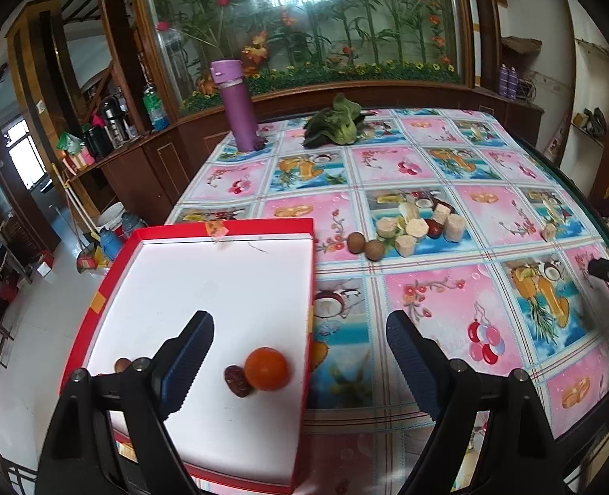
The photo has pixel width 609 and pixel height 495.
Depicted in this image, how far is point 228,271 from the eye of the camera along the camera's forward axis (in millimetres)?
265

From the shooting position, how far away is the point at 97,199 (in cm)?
145.5

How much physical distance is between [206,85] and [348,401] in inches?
59.59

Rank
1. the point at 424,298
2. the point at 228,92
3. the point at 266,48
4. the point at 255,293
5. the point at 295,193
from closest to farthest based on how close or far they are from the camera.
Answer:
the point at 424,298 → the point at 255,293 → the point at 295,193 → the point at 228,92 → the point at 266,48

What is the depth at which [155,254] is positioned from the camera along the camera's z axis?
0.298 meters

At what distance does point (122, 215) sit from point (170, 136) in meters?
0.624

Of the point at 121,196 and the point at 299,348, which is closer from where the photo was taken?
the point at 299,348

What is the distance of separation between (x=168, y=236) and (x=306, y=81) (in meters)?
1.228

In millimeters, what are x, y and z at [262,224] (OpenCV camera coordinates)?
(-49, -27, 282)

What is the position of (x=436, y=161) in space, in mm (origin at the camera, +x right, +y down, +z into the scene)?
(235, -152, 377)

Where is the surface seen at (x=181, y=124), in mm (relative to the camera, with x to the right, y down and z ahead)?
(-706, -714, 1178)

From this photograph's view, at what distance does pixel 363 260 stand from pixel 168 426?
0.250 meters

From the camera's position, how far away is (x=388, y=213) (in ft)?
0.996

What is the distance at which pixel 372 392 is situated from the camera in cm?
16.1

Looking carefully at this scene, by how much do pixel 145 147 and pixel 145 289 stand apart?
1.282 metres

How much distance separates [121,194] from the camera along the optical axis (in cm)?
130.5

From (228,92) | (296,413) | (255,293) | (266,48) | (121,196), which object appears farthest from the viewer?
(121,196)

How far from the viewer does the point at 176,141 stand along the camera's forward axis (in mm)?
1234

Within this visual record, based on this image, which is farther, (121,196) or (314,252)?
(121,196)

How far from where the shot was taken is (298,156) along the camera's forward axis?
0.455 metres

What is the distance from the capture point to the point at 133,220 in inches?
51.48

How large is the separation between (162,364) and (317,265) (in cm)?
20.5

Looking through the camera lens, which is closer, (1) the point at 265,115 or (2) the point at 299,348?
(2) the point at 299,348
